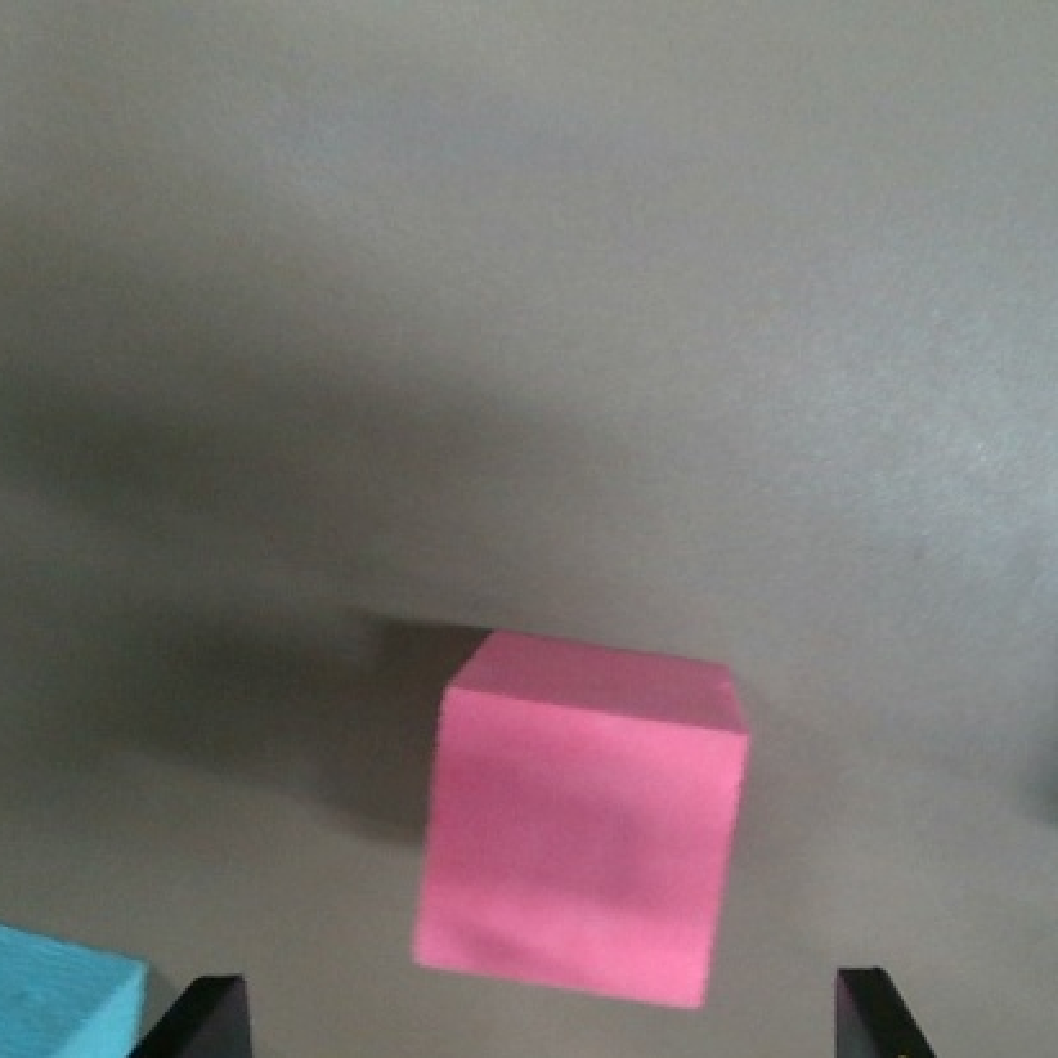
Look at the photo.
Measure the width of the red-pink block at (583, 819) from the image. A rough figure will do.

~6 centimetres

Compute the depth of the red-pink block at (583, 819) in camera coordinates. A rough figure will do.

~20 centimetres

